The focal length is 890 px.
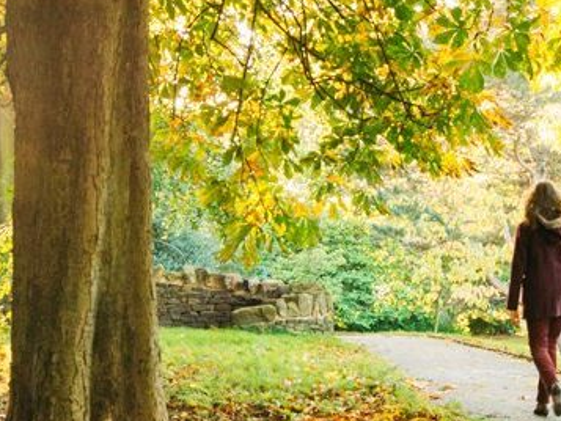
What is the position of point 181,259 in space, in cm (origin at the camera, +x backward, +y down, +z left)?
(-2685, 148, 294)

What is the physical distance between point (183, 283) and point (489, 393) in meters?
9.67

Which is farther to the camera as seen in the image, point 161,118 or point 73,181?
point 161,118

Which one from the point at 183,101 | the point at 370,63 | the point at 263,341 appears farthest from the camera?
the point at 263,341

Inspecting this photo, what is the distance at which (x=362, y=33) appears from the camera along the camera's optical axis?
6723 millimetres

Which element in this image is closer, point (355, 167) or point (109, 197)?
point (109, 197)

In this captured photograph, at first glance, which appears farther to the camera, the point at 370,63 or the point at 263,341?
the point at 263,341

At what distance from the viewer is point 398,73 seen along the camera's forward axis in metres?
6.61

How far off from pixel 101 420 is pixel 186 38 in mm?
4491

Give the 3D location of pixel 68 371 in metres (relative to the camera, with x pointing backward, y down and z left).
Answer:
(-4.16, 0.74, 0.97)

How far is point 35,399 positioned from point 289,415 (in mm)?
3730

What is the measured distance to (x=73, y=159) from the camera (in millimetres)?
4147

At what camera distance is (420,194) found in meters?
22.7

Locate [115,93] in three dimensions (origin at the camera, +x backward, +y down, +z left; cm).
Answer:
(-436, -56, 79)

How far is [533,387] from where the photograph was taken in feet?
31.8

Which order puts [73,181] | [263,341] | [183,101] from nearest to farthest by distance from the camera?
[73,181] → [183,101] → [263,341]

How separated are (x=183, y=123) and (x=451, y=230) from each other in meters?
17.4

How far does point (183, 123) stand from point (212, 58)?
0.73 meters

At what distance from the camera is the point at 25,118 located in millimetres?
4209

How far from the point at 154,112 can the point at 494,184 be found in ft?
43.6

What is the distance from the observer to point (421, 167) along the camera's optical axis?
21.2 feet

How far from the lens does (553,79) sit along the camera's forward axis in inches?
244

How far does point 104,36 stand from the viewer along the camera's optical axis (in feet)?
13.8
